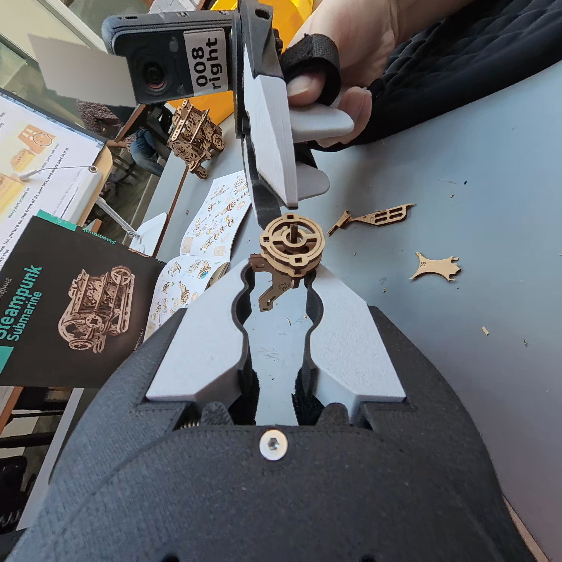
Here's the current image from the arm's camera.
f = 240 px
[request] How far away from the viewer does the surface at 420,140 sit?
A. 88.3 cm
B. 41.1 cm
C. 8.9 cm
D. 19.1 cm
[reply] D.
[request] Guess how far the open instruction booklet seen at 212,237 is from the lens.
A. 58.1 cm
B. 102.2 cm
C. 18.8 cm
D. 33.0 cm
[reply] D.
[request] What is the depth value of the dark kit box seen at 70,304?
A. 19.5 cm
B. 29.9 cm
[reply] B.
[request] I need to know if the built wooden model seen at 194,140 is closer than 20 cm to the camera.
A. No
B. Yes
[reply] A.
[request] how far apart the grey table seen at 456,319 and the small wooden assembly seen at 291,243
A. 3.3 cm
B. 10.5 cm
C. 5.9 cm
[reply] B.
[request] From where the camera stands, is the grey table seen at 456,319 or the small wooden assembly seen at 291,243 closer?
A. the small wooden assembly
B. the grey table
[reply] A.
